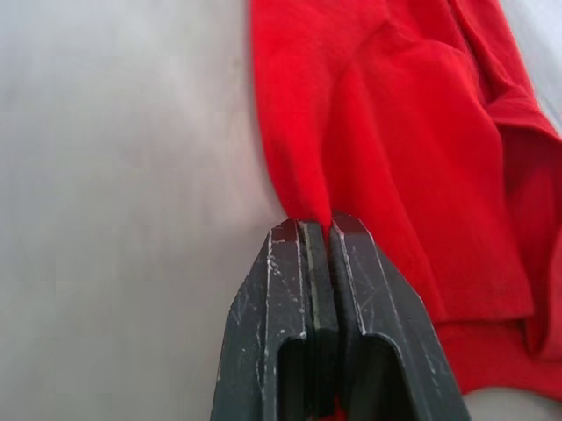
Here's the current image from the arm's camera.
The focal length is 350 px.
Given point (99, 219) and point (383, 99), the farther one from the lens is point (383, 99).
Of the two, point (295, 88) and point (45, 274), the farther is point (295, 88).
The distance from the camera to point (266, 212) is ten centimetres.
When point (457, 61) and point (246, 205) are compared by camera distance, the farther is point (457, 61).
